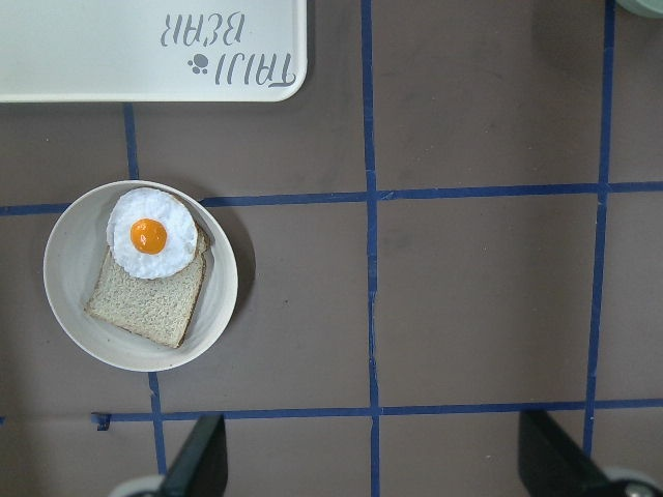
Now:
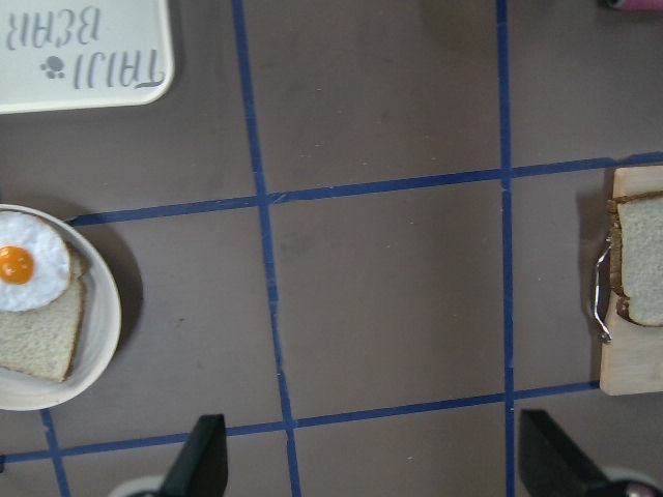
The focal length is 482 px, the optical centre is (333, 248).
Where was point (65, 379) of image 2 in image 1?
[179, 346]
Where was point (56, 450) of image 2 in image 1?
[158, 414]
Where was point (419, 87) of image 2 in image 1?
[526, 101]
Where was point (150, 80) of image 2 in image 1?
[283, 80]
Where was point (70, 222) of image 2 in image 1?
[200, 202]
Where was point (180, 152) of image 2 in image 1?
[303, 147]
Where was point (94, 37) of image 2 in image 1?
[237, 40]
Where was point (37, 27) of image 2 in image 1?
[189, 27]
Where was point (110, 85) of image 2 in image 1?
[246, 83]
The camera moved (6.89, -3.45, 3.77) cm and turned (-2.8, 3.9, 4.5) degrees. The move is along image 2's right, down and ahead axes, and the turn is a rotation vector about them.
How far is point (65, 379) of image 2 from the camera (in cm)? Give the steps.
In image 1: (179, 346)
Lens distortion: small
Corrected for the turn = (179, 346) rotated by (2.8, -3.9, -4.5) degrees = (151, 337)
Parallax in x = 151 - 65 = 86 px
Pixels from centre = 151 - 333 = -182 px
Depth = (focal length · move right - pixels from centre · move ahead) / parallax = (482 · 6.89 - (-182) · 3.77) / 86 = (3320.98 - (-686.14)) / 86 = 4007.12 / 86 = 46.6 cm
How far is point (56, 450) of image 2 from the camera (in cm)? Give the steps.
In image 1: (158, 414)
Lens distortion: small
Corrected for the turn = (158, 414) rotated by (2.8, -3.9, -4.5) degrees = (136, 407)
Parallax in x = 136 - 56 = 80 px
Pixels from centre = 136 - 333 = -197 px
Depth = (focal length · move right - pixels from centre · move ahead) / parallax = (482 · 6.89 - (-197) · 3.77) / 80 = (3320.98 - (-742.69)) / 80 = 4063.67 / 80 = 50.8 cm
